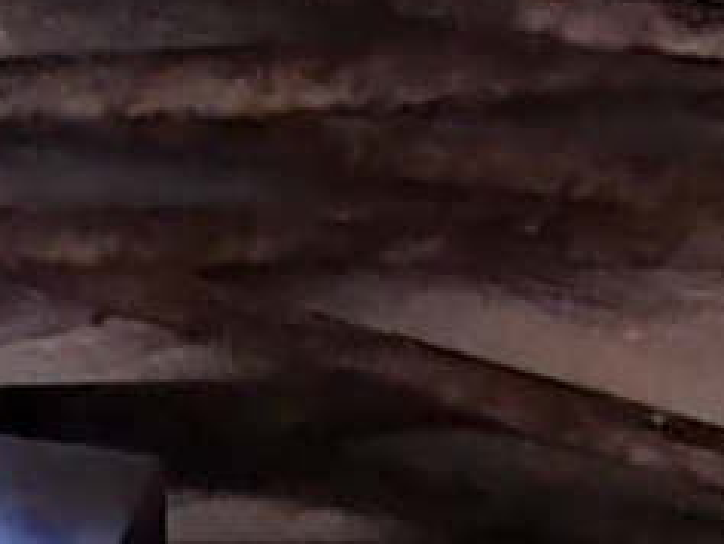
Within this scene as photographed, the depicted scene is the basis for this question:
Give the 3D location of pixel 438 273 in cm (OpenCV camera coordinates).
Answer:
(3.8, 0.0, 91.0)

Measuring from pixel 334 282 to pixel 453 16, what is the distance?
171 millimetres

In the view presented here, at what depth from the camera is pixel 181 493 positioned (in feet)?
3.193

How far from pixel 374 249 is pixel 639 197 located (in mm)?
136

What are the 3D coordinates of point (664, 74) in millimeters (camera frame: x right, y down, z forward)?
(138, -92, 833)

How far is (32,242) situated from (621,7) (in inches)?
12.26

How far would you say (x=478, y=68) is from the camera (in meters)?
0.834

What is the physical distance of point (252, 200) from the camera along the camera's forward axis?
2.901ft

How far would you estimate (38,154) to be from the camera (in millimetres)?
905

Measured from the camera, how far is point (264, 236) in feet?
2.906

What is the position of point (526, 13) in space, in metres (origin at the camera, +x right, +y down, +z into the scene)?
(0.073, -0.115, 0.795)

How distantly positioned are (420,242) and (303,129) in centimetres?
8.6

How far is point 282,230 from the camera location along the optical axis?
2.920 ft

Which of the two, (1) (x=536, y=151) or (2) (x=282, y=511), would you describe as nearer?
(1) (x=536, y=151)

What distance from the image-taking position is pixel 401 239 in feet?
2.936

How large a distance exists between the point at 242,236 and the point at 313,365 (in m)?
0.073

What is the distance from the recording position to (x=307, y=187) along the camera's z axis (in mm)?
895

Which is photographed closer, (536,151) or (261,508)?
(536,151)

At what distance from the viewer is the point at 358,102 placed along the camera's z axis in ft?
2.715

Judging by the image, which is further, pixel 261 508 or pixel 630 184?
pixel 261 508

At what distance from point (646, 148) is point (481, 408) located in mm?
144
